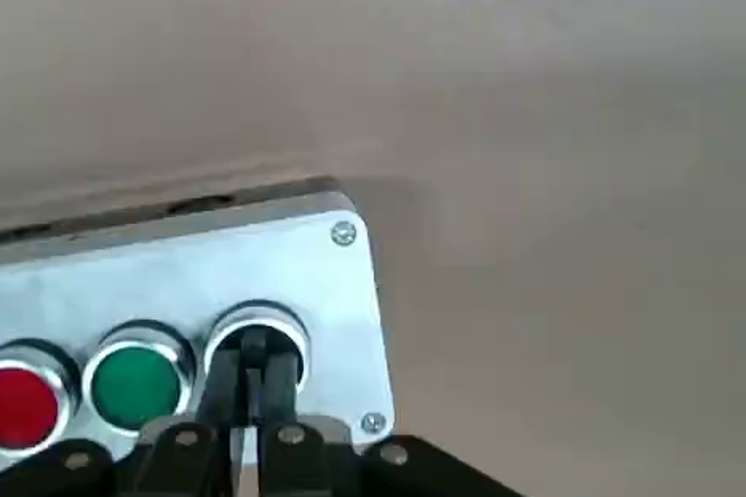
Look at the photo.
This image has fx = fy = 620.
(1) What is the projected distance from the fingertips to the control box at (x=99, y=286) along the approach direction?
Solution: 0.016 meters
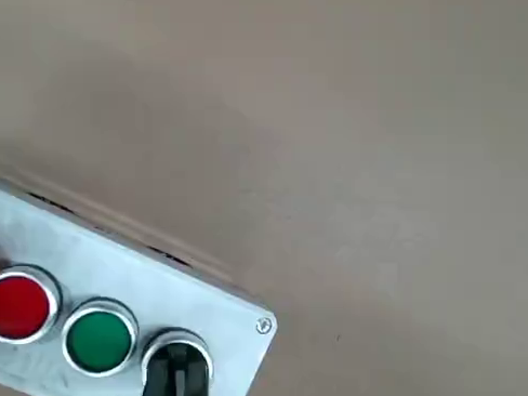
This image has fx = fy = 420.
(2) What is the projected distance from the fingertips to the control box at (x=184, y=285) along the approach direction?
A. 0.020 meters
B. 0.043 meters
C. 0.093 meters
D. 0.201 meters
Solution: A. 0.020 meters
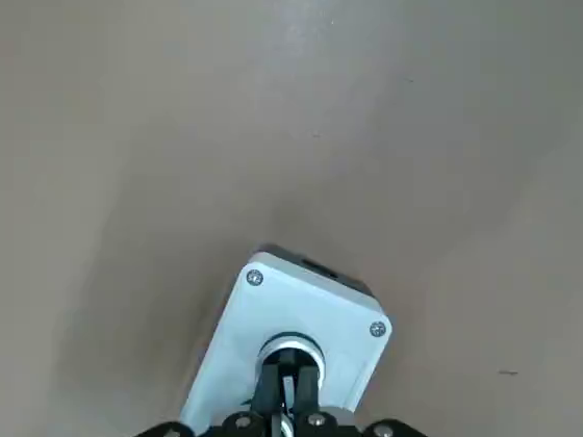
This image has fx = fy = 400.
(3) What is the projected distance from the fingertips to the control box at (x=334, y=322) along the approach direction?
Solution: 0.018 meters
